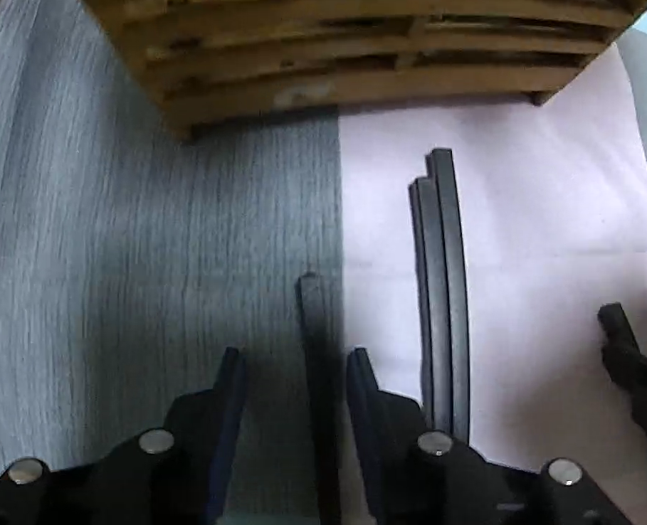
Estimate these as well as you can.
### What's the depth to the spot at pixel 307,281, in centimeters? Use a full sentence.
From where the picture was taken, the spot at pixel 307,281 is about 13.1 cm away.

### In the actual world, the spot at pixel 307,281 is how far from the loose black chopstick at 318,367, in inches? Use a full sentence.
The actual distance between the spot at pixel 307,281 and the loose black chopstick at 318,367 is close to 1.0 in.

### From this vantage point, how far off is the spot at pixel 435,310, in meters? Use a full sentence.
The spot at pixel 435,310 appears at a camera distance of 0.131 m.

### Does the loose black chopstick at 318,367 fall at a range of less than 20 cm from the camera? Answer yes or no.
yes

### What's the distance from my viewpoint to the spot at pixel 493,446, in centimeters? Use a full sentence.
Looking through the camera, the spot at pixel 493,446 is about 12.6 cm away.

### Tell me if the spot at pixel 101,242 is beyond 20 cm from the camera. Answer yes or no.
no

